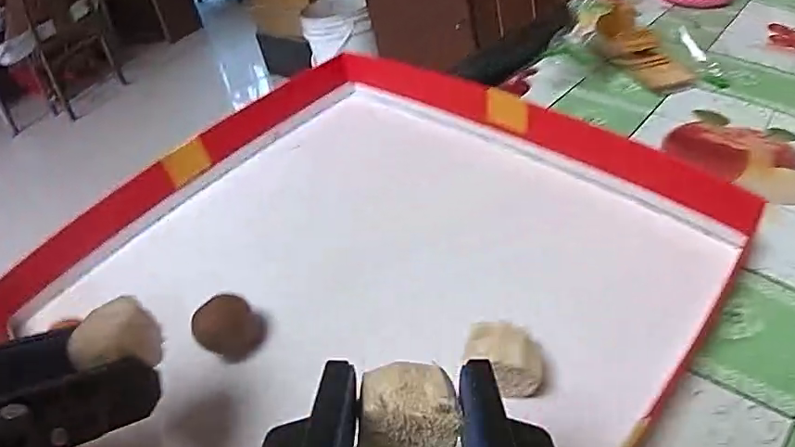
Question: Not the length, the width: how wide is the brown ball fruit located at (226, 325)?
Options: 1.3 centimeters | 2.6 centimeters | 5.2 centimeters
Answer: 2.6 centimeters

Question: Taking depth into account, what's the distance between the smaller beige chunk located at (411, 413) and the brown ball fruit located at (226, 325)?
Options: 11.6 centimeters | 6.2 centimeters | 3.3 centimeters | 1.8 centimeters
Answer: 11.6 centimeters

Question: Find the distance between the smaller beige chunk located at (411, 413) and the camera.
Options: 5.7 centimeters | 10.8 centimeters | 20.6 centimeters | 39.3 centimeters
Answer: 10.8 centimeters

